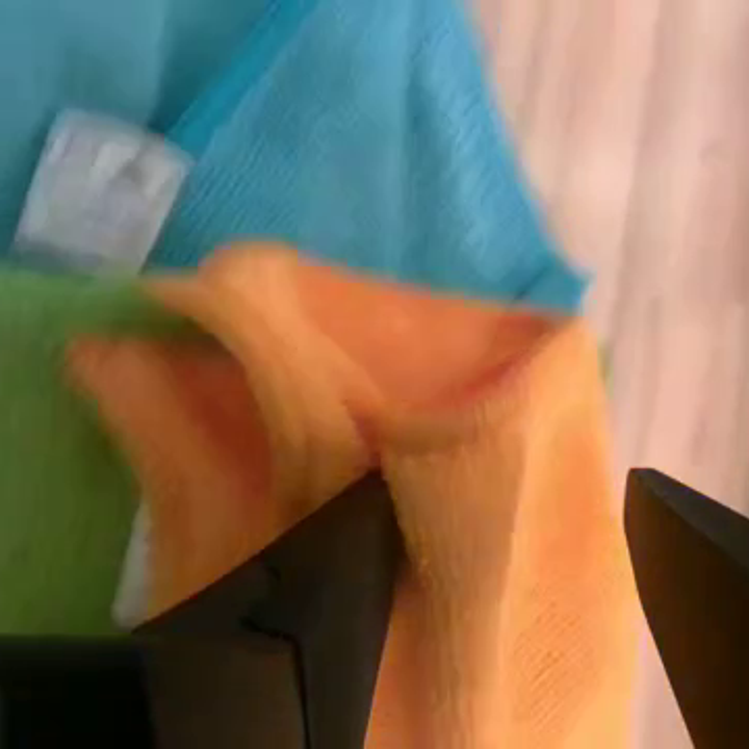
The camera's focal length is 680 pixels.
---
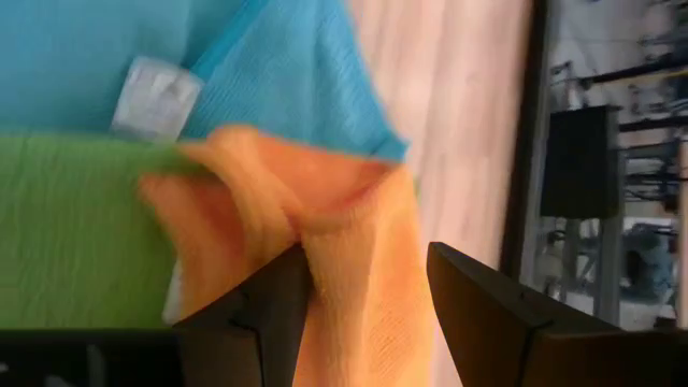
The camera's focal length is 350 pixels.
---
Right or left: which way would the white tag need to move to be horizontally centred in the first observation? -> right
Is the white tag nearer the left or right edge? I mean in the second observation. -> left
